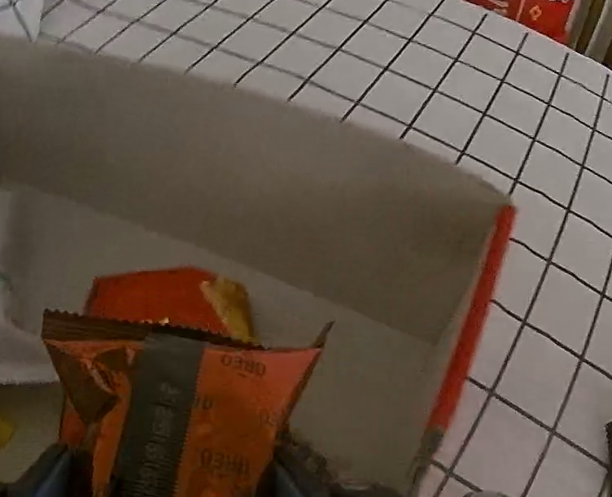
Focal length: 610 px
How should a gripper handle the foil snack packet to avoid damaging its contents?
Grip it gently, without crushing it.
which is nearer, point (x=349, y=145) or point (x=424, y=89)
point (x=349, y=145)
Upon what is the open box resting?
A white cloth with dark grid lines.
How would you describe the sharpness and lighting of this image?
The image is somewhat soft and grainy, with the interior of the box dimly lit.
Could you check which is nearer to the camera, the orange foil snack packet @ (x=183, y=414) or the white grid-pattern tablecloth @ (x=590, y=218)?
orange foil snack packet
